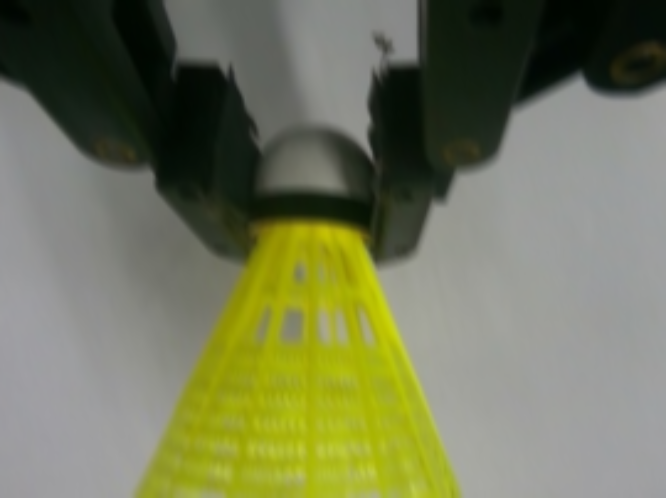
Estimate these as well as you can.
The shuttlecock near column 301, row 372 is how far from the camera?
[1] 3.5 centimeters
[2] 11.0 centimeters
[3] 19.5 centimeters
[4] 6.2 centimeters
[4]
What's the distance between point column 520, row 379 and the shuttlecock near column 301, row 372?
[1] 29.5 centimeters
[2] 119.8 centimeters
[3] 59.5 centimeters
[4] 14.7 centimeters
[4]
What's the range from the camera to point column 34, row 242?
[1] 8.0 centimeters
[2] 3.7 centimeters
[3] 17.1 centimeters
[3]
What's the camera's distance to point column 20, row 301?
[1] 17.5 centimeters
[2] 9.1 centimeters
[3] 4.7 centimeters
[1]
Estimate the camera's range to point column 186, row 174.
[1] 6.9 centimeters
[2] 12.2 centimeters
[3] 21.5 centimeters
[1]
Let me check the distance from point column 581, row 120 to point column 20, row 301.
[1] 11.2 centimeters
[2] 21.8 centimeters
[2]
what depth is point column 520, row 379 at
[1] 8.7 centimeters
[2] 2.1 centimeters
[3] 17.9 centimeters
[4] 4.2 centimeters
[3]
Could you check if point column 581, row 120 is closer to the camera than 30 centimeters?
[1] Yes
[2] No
[1]
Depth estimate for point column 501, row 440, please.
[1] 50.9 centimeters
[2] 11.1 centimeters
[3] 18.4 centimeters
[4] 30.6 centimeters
[3]
